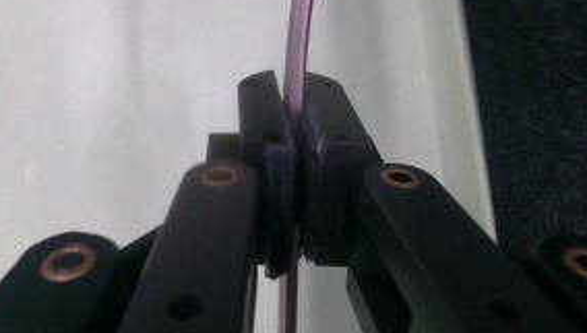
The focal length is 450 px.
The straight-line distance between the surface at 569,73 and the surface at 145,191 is 16 cm.
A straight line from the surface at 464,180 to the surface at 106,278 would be 14 cm long.
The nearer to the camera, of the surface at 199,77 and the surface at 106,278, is the surface at 106,278.
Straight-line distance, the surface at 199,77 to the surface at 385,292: 12 cm.
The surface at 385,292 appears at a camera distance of 8 cm.
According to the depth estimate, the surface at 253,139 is 9 cm from the camera.
